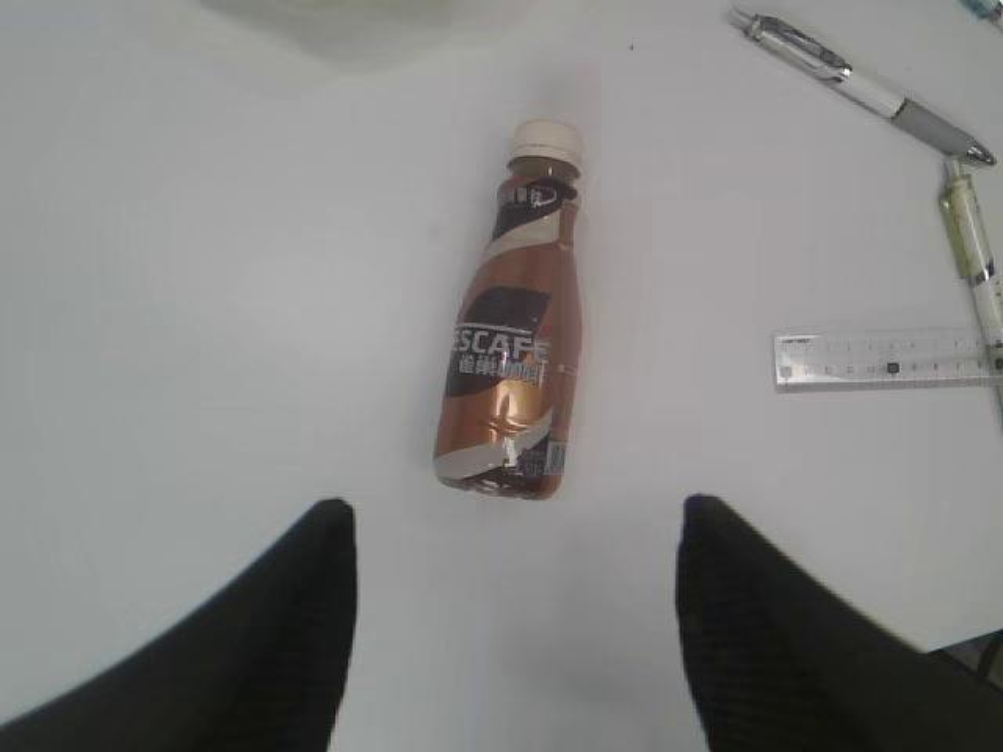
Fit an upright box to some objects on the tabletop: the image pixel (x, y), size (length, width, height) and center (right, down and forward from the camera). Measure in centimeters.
brown coffee bottle: [511, 376]; [15.9, 5.3, 5.8]; [0.9, -3.1, 34.4] cm

